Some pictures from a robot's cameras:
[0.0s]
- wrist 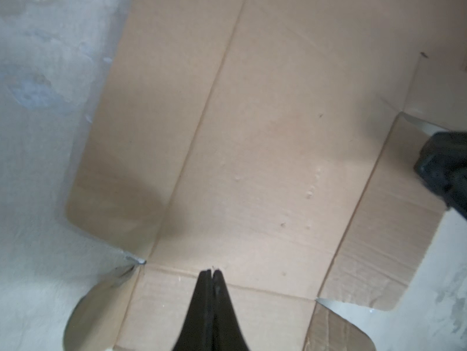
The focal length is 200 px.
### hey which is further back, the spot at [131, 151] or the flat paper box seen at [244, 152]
the flat paper box seen at [244, 152]

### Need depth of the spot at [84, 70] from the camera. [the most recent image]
~8.5 centimeters

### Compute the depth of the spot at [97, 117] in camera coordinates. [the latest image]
~8.9 centimeters

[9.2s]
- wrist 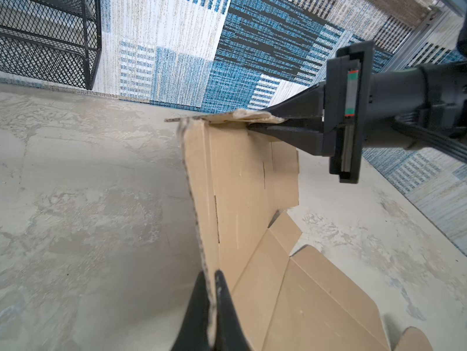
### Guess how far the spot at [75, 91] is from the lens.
~35.8 centimeters

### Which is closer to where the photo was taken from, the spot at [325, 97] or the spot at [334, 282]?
the spot at [325, 97]

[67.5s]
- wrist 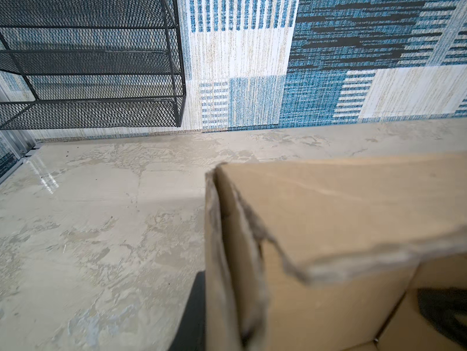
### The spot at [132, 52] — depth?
~35.2 centimeters

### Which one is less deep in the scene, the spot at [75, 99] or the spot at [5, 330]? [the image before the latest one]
the spot at [5, 330]

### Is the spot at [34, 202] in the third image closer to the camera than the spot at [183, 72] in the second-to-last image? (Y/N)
Y

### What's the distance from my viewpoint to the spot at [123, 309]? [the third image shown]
~19.4 centimeters

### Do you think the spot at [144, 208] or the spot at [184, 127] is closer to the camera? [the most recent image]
the spot at [144, 208]

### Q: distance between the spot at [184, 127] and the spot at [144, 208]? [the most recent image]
~25.1 centimeters

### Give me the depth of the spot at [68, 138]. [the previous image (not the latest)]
~27.2 centimeters

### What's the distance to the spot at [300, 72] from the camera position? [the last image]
~45.9 centimeters

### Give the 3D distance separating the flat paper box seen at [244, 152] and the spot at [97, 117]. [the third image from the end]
~8.0 centimeters

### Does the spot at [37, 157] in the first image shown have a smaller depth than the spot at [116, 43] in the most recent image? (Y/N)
Y

